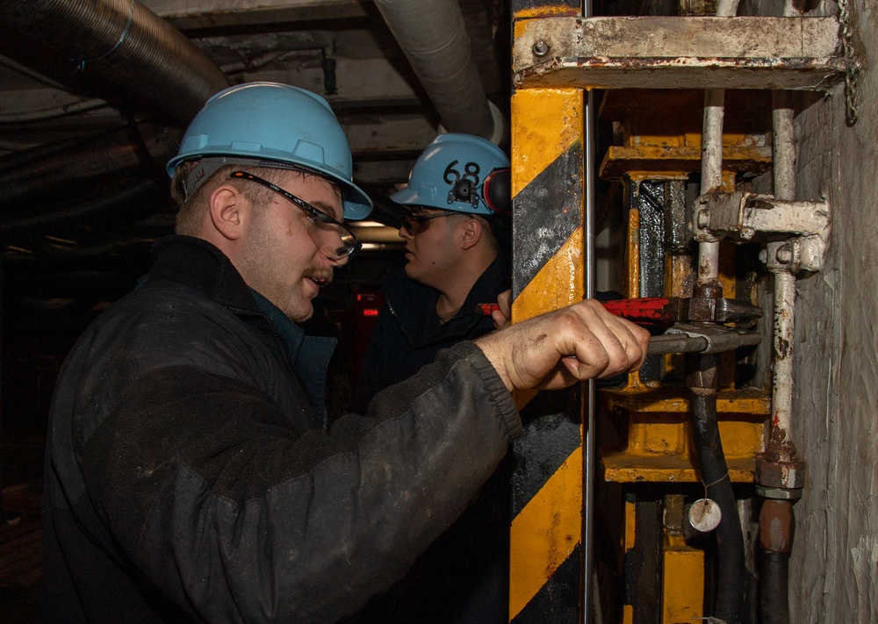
How far does the camera sit from the safety glasses at (319,220)?
(A) 3.1 ft
(B) 6.6 ft
Answer: A
How much depth separates the blue hard hat at (272,137) from the second blue hard hat at (459,176)?
(A) 0.2 ft
(B) 0.9 ft
(C) 0.5 ft
(D) 1.8 ft
Answer: D
Depth of the surface at (462,215) from the viewer?
(A) 1.5 ft
(B) 3.4 ft
(C) 2.3 ft
(D) 5.0 ft
Answer: D
What's the z-distance of the white pipe at (784,276) from the camera?
(A) 2.6 ft
(B) 1.8 ft
Answer: A
